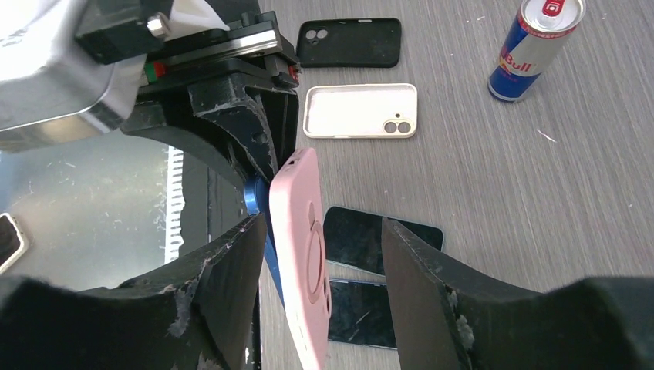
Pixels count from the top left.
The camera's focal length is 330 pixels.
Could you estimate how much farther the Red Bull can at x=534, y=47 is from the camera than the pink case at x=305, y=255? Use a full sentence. The camera's distance to the Red Bull can at x=534, y=47 is greater than its distance to the pink case at x=305, y=255 by 116mm.
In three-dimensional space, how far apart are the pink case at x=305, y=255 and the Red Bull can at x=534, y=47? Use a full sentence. Between the pink case at x=305, y=255 and the Red Bull can at x=534, y=47, the distance is 296mm.
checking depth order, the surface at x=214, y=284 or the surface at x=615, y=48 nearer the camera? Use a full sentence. Between the surface at x=615, y=48 and the surface at x=214, y=284, the nearer to the camera turns out to be the surface at x=214, y=284.
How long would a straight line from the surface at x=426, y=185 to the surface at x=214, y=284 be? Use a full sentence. The straight-line distance between the surface at x=426, y=185 and the surface at x=214, y=284 is 365mm.
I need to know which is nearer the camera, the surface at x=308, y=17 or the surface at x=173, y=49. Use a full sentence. The nearer to the camera, of the surface at x=308, y=17 and the surface at x=173, y=49, is the surface at x=173, y=49.
